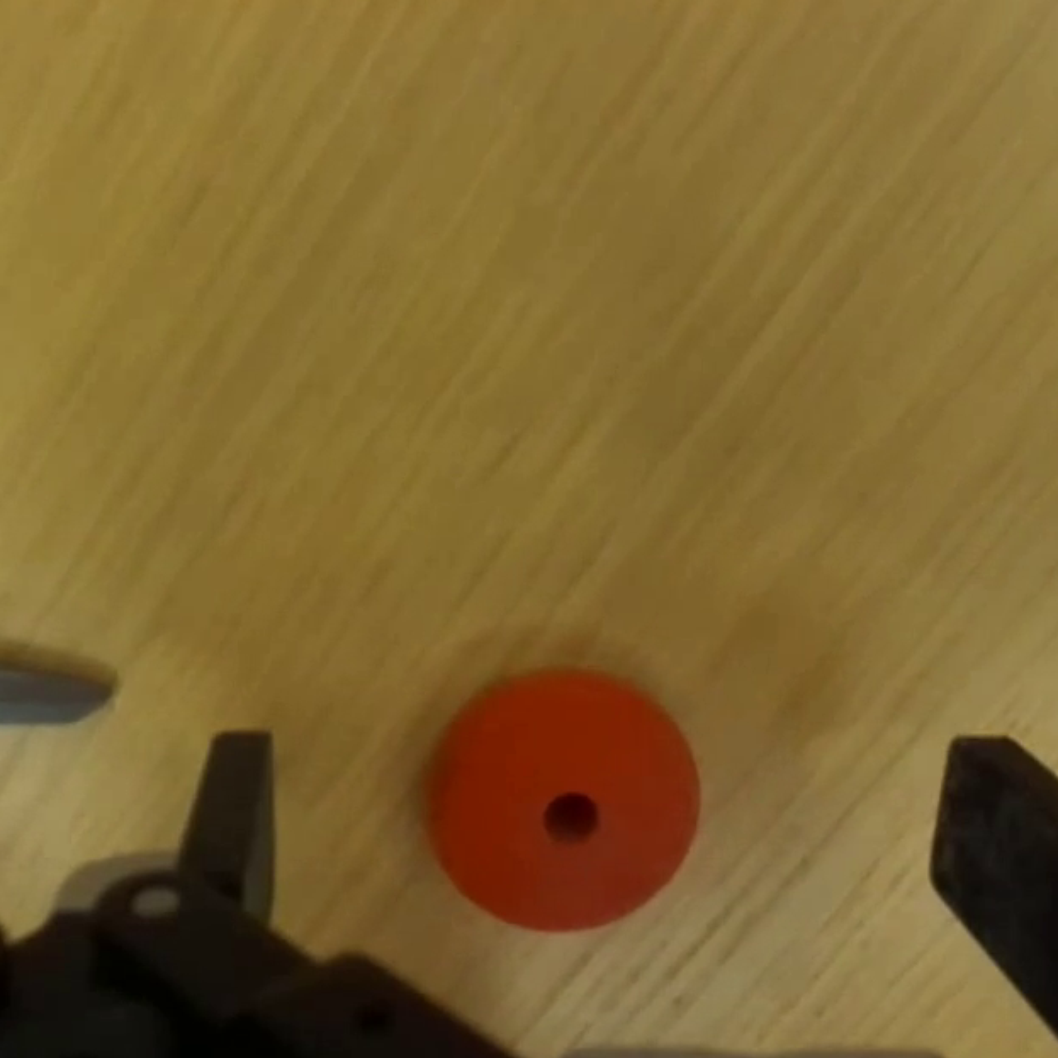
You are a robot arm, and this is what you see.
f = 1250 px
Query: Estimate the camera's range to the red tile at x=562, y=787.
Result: Roughly 6.5 inches.
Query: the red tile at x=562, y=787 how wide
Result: Roughly 1.5 inches.
